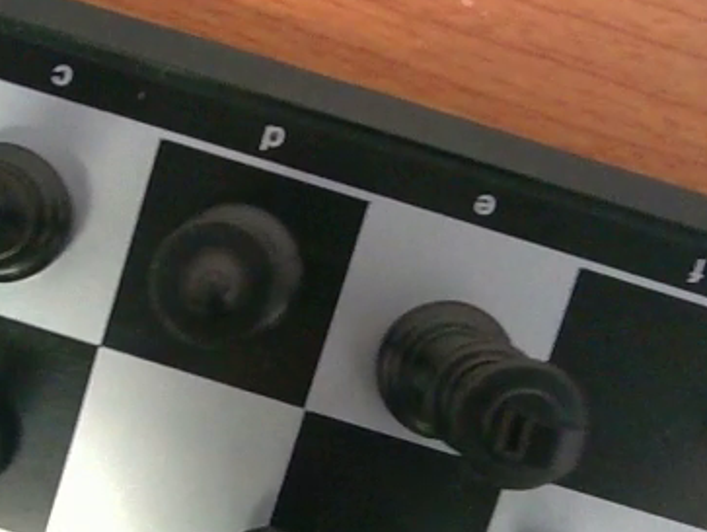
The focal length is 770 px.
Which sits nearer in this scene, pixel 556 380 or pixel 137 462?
pixel 556 380

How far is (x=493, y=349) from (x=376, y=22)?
2.57 inches

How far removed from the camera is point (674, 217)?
4.53 inches

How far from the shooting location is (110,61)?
107 millimetres

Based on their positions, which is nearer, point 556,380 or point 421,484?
point 556,380

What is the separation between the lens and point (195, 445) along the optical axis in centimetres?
11.0

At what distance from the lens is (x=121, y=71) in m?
0.107

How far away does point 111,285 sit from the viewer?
0.354 ft

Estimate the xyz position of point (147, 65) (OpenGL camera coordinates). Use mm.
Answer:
(-29, 29, -107)

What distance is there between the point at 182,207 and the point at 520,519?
68mm

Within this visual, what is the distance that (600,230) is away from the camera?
0.376ft

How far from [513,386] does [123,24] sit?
7.5 cm

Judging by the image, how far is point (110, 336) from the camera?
4.26 inches

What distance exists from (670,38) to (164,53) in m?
0.082

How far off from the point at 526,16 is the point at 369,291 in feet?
0.178

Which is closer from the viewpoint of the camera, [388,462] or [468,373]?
[468,373]

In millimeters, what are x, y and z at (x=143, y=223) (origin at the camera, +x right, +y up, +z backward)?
(-30, 6, -108)

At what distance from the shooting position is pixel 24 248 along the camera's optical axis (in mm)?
98

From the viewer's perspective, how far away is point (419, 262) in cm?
11.2

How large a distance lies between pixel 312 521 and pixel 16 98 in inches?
2.97

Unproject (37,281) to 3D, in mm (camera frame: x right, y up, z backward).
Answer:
(-46, -2, -107)
